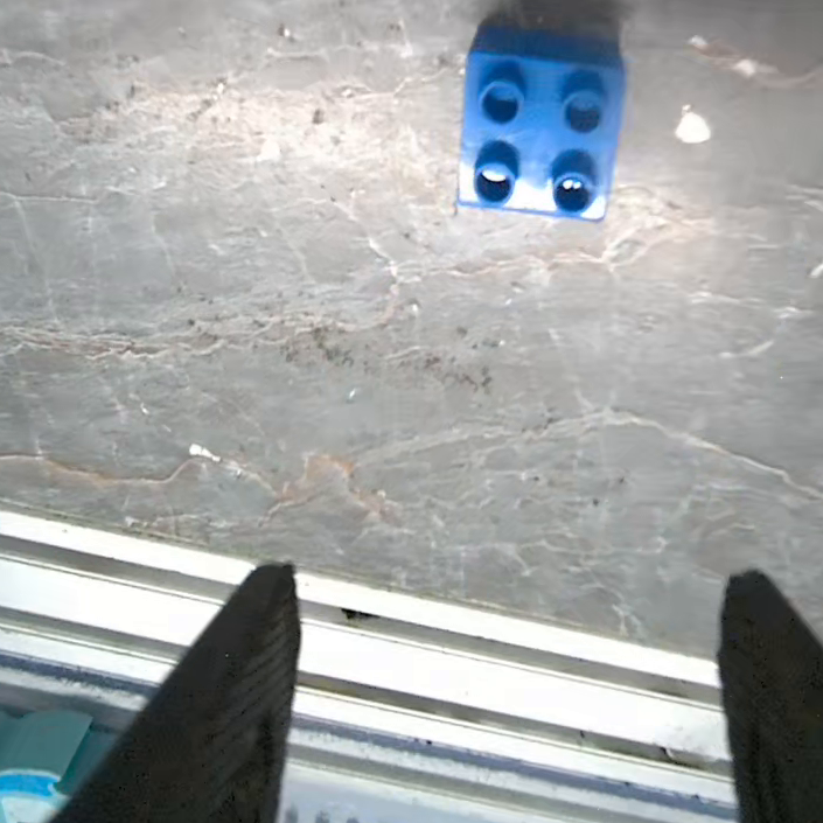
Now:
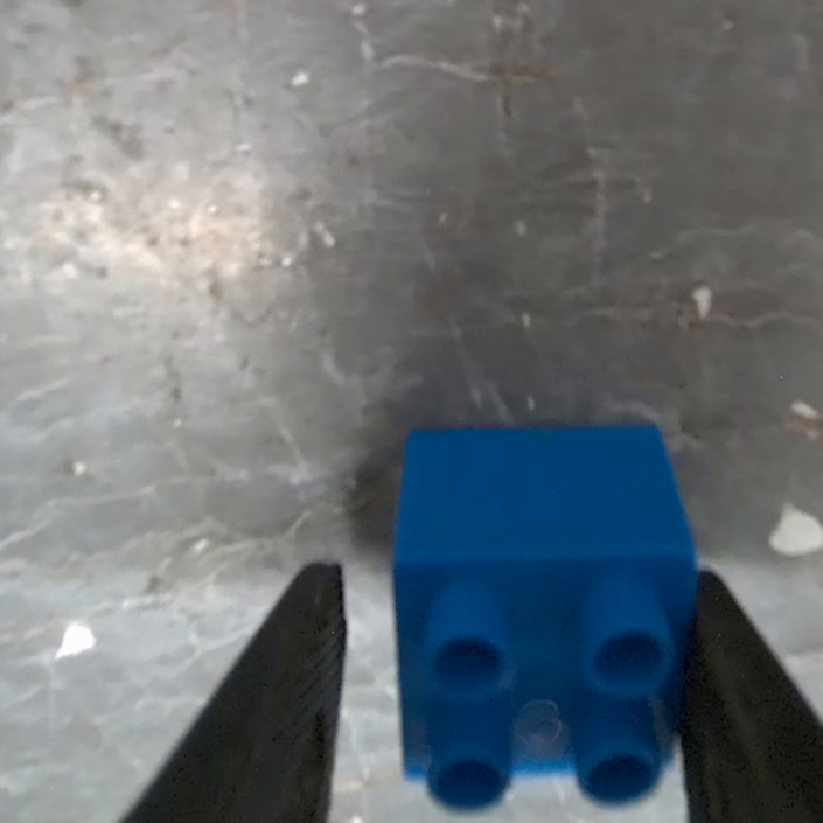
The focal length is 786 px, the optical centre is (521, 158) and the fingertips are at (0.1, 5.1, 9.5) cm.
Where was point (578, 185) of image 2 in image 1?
out of view
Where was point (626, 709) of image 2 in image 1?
[580, 156]
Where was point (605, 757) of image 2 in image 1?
[560, 181]
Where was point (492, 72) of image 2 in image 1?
out of view
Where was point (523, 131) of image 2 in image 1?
out of view
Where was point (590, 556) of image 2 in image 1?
[561, 66]
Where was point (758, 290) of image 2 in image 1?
out of view
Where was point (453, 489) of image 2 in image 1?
[494, 48]
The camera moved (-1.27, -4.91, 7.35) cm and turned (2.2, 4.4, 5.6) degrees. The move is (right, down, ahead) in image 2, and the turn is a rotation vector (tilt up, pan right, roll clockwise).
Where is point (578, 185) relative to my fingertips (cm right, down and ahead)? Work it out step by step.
Same point in image 1: out of view, so can't triangulate
Depth by eye ~ 8.7 cm
Right of the camera = (x - centre x) * depth / focal length = (578 - 521) * 8.7 / 786 = 0.6 cm
Down from the camera = (y - centre y) * depth / focal length = (185 - 158) * 8.7 / 786 = 0.3 cm
From the fingertips = (right, down, depth) - fingertips = (0.6, 0.3, 8.7) - (0.1, 5.1, 9.5) = (0.5, -4.8, -0.8) cm
Between the fingers? no
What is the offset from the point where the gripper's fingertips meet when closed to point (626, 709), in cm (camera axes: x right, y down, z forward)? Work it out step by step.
Same point in image 1: (580, 156)
Lens distortion: small
With the camera's turn undone = (580, 156) rotated by (-2.2, -4.4, -5.6) degrees = (521, 183)
Parallax in y = 183 - 709 = -526 px
Pixels from centre = 183 - 158 = 25 px
Depth = (focal length * move down - pixels from centre * move ahead) / parallax = (786 * (-4.91) - 25 * 7.35) / (-526) = (-3859.26 - 183.75) / (-526) = -4043.01 / (-526) = 7.7 cm
Right of the camera ~ 1.0 cm
Down from the camera ~ 5.0 cm
From the fingertips = (right, down, depth) - fingertips = (1.0, 5.0, 7.7) - (0.1, 5.1, 9.5) = (0.9, -0.1, -1.8) cm
Between the fingers? yes
